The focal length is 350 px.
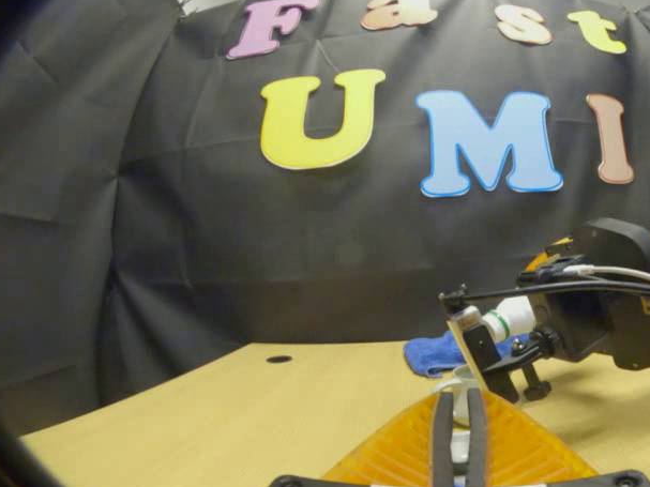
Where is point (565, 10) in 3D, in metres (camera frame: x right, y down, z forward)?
(0.740, -1.003, 0.749)

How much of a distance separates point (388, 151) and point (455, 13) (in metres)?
0.633

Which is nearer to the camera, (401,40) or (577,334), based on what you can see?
(577,334)

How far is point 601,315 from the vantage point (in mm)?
191

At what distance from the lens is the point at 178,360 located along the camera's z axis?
93.3 cm

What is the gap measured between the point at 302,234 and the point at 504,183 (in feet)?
1.676

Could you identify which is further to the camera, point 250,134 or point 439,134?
point 250,134

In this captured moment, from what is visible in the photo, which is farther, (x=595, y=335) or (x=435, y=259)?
(x=435, y=259)

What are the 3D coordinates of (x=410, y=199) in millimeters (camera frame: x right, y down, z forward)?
(197, -117, 787)

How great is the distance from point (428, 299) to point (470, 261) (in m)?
0.142

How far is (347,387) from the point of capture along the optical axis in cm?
52.2

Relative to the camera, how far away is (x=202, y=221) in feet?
3.000

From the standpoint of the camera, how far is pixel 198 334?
36.44 inches

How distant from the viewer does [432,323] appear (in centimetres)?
77.7

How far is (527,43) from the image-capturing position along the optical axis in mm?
766

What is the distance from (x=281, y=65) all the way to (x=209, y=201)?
48.1 cm

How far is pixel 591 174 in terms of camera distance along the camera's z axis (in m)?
0.683

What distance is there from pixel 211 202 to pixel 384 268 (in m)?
0.507

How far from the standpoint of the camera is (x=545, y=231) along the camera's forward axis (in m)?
0.706

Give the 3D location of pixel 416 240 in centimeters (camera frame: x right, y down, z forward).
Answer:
(21.0, -0.8, 78.3)

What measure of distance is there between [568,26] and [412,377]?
1295 millimetres
